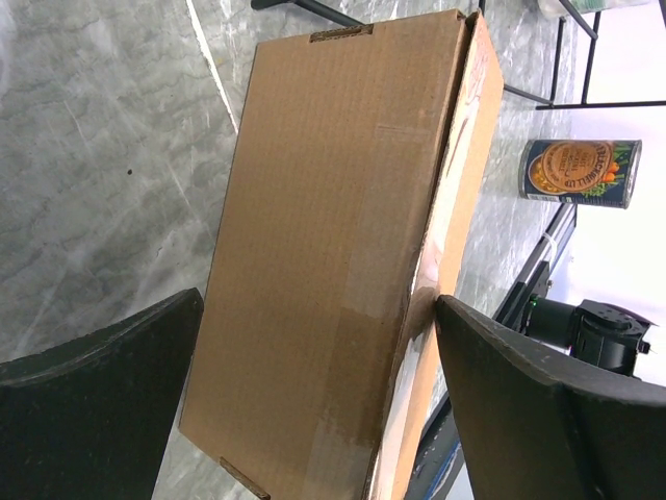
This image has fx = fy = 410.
The real width of the can at x=579, y=173 is roughly 70 millimeters.
Between the can at x=579, y=173 and the brown box at x=333, y=250, the one that lies farther from the camera is the can.
